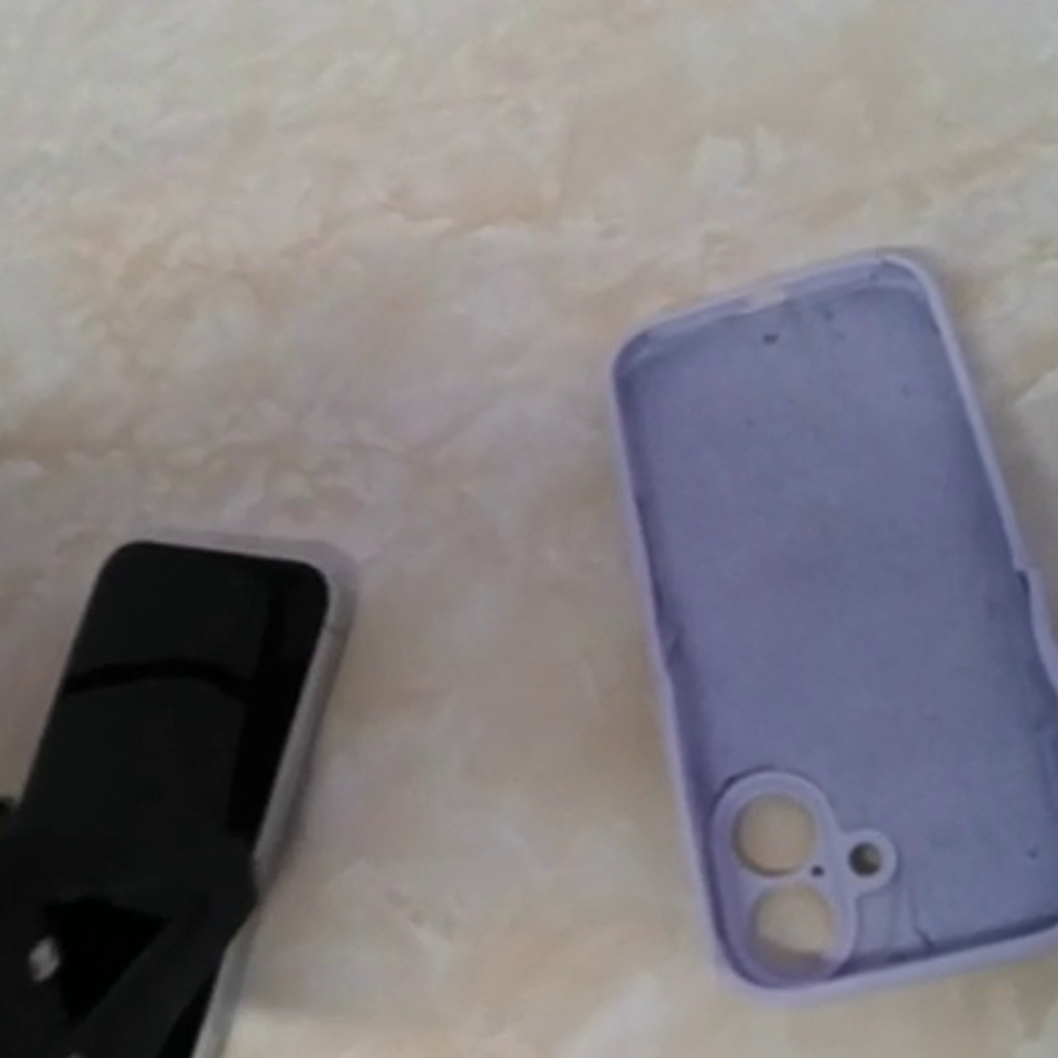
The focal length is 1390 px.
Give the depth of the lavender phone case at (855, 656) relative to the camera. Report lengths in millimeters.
Measured from the camera, the lavender phone case at (855, 656) is 270 mm away.
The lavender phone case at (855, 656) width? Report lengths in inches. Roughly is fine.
The physical width of the lavender phone case at (855, 656) comes out to 3 in.
